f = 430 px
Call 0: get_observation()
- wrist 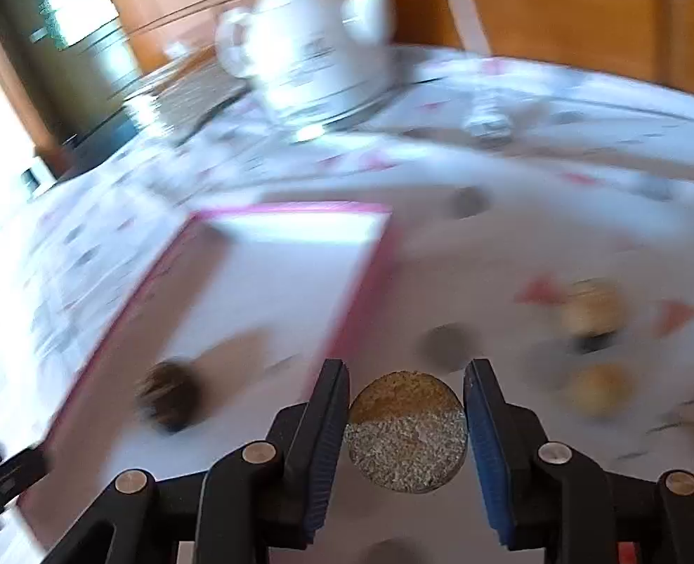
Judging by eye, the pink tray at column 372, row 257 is twenty-five centimetres from the camera.
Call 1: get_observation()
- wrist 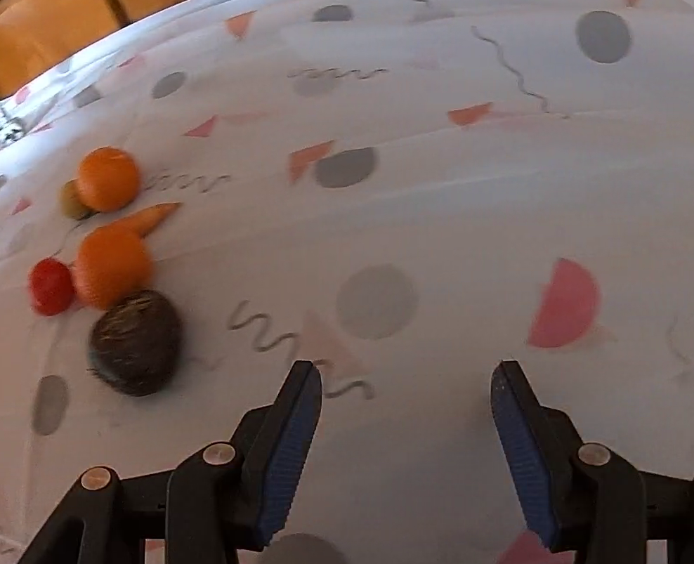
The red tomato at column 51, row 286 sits nineteen centimetres from the camera.
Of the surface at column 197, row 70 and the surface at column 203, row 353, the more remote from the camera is the surface at column 197, row 70.
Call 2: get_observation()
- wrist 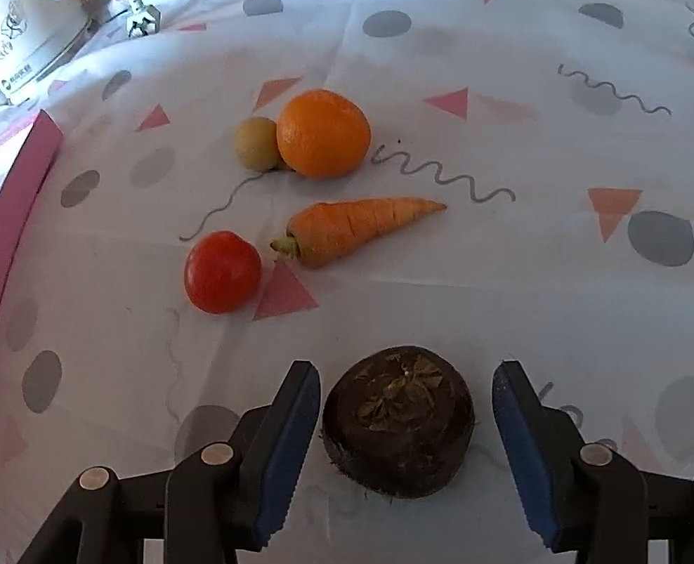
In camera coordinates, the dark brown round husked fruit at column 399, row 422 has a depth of eleven centimetres.
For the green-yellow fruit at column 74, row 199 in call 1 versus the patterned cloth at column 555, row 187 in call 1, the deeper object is the green-yellow fruit.
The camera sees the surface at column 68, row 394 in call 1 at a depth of seventeen centimetres.
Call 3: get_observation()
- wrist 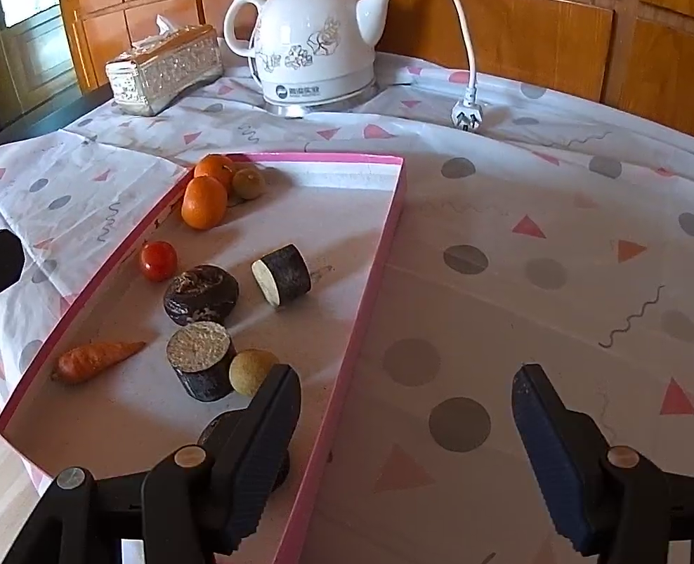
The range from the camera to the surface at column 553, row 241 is twenty-nine centimetres.
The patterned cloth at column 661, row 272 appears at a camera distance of twenty-five centimetres.
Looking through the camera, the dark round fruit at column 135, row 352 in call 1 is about fifteen centimetres away.
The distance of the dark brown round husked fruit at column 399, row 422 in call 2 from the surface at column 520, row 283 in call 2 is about seven centimetres.
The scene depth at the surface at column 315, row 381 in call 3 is twenty-two centimetres.
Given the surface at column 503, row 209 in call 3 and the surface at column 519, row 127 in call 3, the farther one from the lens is the surface at column 519, row 127 in call 3.
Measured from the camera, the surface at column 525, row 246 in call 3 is twenty-eight centimetres away.
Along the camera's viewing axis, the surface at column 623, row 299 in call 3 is twenty-four centimetres out.
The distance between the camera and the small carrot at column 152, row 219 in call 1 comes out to twenty-one centimetres.
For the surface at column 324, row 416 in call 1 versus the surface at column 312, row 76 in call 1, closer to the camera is the surface at column 324, row 416 in call 1.
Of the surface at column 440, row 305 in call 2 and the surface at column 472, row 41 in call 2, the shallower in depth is the surface at column 440, row 305 in call 2.
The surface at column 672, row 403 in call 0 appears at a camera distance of sixteen centimetres.
